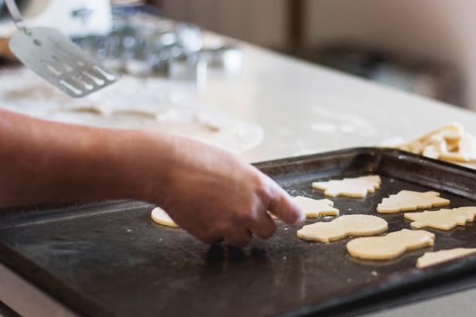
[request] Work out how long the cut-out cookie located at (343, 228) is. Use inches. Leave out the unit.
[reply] 2.8
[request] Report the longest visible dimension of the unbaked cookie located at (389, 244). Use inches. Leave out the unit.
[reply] 2.6
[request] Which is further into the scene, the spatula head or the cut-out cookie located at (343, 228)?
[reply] spatula head
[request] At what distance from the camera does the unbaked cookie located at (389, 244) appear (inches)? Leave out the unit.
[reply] 39.5
